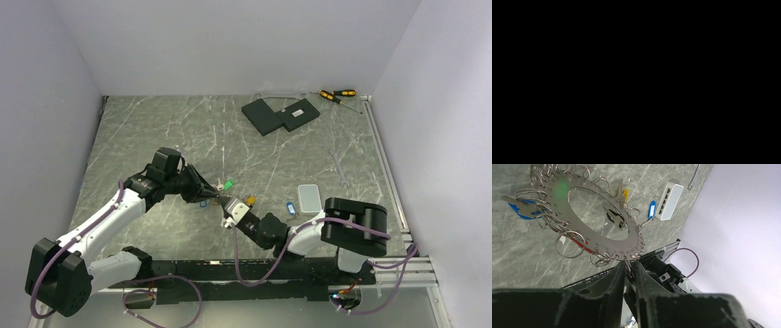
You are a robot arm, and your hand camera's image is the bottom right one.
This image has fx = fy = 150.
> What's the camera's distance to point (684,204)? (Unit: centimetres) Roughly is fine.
Roughly 58 centimetres from the viewpoint.
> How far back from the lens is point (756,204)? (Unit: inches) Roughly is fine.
It's about 23 inches away.
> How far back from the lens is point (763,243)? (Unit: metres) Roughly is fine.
It's 0.59 metres away.
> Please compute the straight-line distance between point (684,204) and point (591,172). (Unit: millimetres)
Around 451 millimetres.
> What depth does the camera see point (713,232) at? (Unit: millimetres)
I'd estimate 695 millimetres.
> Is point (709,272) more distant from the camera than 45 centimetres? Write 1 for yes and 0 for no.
1
